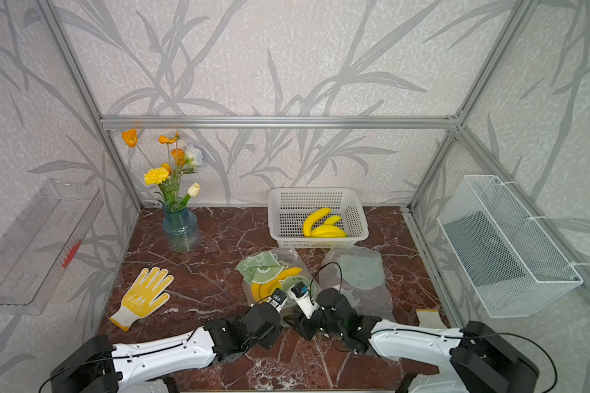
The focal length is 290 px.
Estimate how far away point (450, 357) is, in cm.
45.0
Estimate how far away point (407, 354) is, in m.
0.557
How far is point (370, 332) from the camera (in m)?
0.617
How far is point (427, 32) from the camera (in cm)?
78.7
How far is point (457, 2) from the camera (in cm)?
73.7
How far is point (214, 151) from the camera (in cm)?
107.2
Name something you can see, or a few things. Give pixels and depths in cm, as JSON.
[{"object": "white wire mesh basket", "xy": [528, 277], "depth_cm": 60.0}, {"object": "white plastic basket", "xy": [290, 207], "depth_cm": 120.0}, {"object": "yellow work glove", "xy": [146, 295], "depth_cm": 95.9}, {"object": "artificial flower bouquet", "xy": [173, 194], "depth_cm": 97.4}, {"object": "blue glass vase", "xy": [182, 230], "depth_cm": 100.3}]
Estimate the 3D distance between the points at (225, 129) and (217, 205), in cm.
37.3
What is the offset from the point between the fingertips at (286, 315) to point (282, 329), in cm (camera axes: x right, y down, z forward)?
-2.1, -0.4, -13.5
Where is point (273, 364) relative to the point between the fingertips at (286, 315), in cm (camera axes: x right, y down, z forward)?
-3.9, 13.5, -2.4
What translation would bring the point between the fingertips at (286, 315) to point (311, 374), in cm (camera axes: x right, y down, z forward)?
6.7, 15.5, -4.1
